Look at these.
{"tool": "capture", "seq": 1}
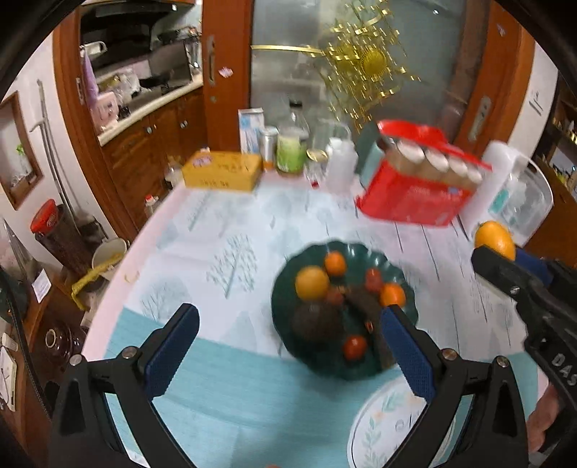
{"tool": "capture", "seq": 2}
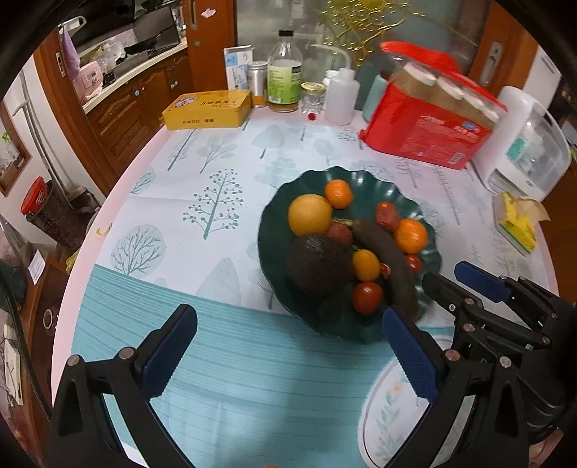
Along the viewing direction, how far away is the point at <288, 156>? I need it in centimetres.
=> 35.3
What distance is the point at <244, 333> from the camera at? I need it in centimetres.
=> 21.9
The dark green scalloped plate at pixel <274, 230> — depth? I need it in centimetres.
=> 25.8
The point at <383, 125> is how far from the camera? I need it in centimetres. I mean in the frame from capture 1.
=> 32.0
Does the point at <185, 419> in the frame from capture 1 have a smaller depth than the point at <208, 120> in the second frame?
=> yes
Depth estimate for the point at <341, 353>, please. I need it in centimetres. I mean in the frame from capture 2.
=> 21.3
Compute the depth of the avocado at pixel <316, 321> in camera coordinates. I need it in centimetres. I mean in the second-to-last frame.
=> 26.2
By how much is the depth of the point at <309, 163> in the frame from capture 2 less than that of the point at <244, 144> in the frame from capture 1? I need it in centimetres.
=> 19.1
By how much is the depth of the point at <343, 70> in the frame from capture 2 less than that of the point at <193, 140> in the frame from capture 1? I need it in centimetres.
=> 131.8
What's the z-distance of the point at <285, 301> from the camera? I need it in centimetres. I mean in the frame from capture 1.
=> 31.9
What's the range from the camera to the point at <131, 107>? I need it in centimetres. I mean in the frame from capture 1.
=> 89.0
